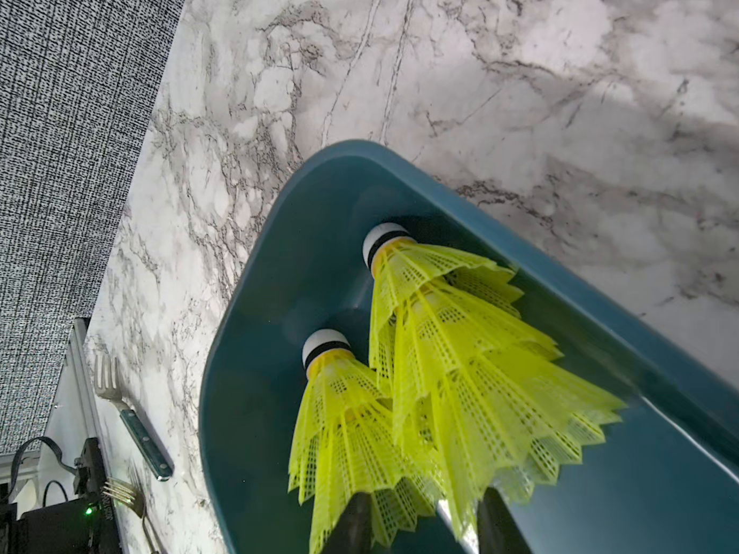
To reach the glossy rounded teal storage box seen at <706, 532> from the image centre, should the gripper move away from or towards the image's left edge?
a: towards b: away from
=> b
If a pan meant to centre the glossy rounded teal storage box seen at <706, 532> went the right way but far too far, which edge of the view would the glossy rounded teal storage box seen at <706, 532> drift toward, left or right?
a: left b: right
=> a
